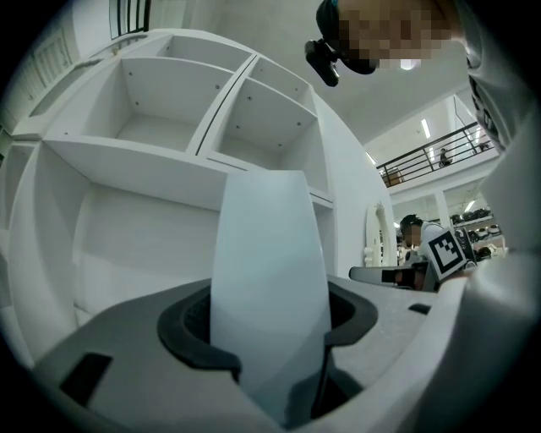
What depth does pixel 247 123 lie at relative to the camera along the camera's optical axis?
1.294 ft

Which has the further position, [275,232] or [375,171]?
[375,171]

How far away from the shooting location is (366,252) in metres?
0.756

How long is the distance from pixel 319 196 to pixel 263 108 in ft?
1.107

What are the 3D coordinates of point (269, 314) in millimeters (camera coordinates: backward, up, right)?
(-69, -63, -1)

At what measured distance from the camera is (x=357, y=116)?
3.305 metres

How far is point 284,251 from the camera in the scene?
0.090 metres

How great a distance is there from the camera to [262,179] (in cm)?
11.4

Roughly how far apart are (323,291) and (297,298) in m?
0.019

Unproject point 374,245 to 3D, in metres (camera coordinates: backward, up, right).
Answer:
(-0.765, -0.218, 0.742)

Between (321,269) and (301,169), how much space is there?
0.360 metres

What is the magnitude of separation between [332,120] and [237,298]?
5.092 ft

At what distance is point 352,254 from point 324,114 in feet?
4.078

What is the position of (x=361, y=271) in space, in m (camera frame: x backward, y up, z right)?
(-0.180, -0.096, 0.152)

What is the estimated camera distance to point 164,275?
0.923 ft

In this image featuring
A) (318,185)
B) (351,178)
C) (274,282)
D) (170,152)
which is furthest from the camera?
(351,178)

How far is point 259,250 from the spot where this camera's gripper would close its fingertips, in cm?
3.8

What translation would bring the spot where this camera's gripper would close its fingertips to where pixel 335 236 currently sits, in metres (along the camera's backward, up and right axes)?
(-0.150, 0.008, 0.132)

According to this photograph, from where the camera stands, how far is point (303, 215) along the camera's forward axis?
0.102 meters

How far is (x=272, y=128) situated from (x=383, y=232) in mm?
1401

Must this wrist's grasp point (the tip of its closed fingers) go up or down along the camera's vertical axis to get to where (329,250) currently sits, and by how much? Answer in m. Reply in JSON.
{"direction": "down", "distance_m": 0.025}

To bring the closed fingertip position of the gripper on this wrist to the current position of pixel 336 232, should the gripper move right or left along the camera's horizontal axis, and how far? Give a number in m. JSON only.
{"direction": "right", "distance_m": 0.138}

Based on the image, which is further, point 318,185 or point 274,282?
point 318,185

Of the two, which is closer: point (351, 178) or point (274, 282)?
point (274, 282)

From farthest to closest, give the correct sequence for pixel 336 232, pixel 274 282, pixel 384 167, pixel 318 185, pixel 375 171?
pixel 384 167
pixel 375 171
pixel 318 185
pixel 336 232
pixel 274 282

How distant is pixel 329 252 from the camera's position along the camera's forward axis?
0.860ft

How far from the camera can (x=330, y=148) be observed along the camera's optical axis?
841mm
